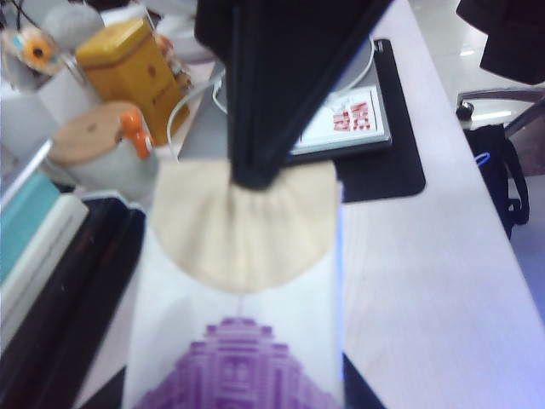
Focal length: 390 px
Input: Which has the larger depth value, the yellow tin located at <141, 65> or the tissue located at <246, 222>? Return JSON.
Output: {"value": "yellow tin"}
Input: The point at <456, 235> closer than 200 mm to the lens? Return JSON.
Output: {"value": false}
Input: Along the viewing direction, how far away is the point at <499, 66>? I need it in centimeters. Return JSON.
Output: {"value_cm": 104.2}
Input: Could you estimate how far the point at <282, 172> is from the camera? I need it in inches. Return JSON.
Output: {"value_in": 4.2}
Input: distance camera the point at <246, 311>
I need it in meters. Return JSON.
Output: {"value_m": 0.087}
